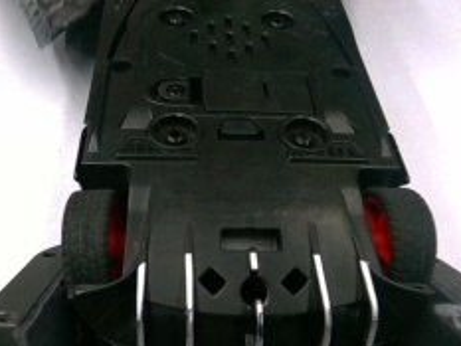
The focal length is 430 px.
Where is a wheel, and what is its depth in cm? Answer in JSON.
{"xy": [95, 216], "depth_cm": 7.3}
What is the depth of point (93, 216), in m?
0.07
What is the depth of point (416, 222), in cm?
7.1
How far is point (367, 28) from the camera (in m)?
0.16
